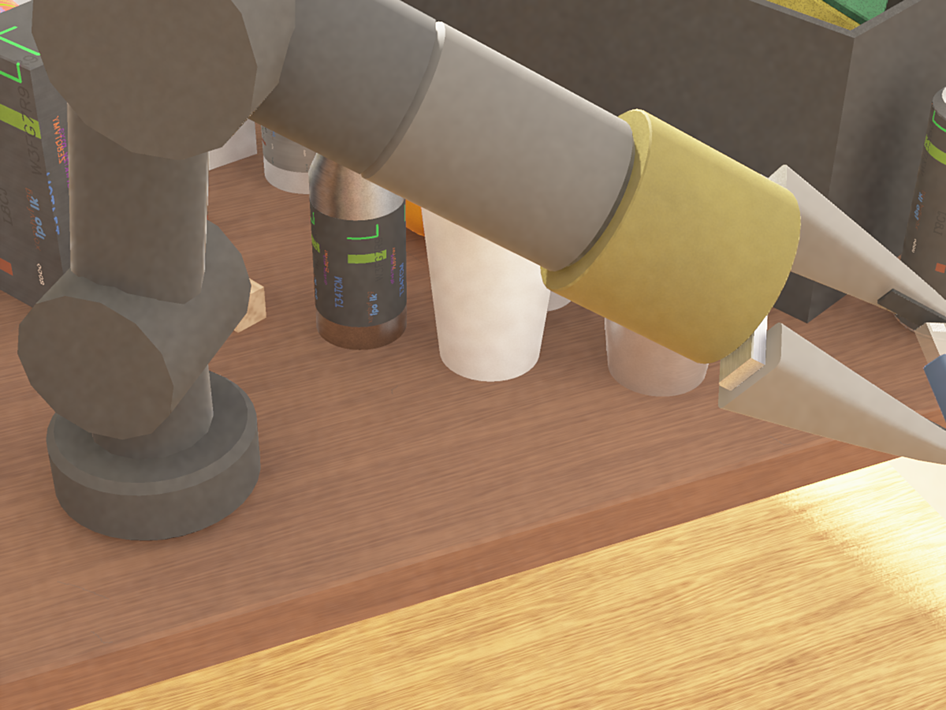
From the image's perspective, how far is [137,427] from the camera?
2.317ft

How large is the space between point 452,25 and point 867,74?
10.90 inches

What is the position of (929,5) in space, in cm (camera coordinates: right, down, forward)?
(23.5, -18.0, 83.7)

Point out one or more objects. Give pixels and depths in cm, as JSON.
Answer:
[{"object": "bottle", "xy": [356, 258], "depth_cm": 83.1}]

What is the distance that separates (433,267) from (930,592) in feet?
3.278

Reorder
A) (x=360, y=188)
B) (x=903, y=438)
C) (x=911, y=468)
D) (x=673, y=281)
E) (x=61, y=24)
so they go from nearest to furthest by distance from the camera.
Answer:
1. (x=61, y=24)
2. (x=673, y=281)
3. (x=903, y=438)
4. (x=360, y=188)
5. (x=911, y=468)

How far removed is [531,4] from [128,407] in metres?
0.370

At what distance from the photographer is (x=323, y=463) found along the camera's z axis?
0.790m

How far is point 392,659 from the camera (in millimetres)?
1561

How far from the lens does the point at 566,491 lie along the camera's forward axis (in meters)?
0.776

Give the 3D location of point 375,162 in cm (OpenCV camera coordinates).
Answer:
(-3.1, -6.2, 52.5)

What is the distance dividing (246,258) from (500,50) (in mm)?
196

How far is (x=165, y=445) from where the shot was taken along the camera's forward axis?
28.92 inches

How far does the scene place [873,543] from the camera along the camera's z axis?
1.701 meters

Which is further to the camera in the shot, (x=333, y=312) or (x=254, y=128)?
(x=254, y=128)

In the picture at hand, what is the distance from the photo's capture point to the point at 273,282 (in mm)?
916

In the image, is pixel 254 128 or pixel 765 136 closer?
pixel 765 136

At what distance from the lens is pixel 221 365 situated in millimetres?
853
